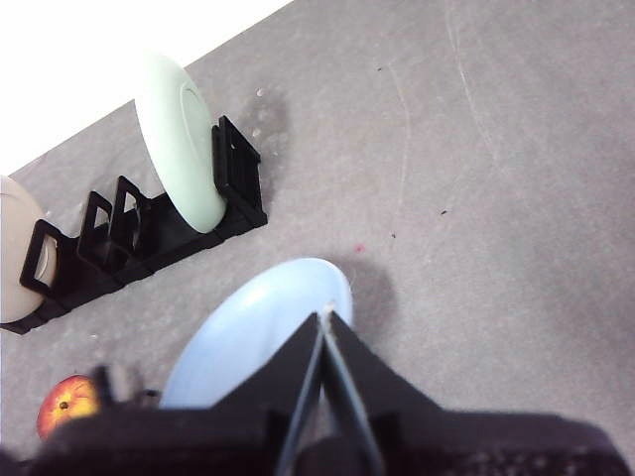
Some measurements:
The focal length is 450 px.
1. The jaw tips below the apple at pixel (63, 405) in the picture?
nope
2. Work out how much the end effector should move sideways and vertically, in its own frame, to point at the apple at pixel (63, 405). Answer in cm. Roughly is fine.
25cm to the left, then 24cm down
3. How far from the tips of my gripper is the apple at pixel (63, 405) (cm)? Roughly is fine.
41cm
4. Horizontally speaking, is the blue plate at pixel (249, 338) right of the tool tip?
nope
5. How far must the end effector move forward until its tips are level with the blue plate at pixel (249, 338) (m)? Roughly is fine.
0.23m
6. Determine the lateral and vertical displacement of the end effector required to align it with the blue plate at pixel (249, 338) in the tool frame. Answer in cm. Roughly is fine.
7cm to the left, then 16cm down
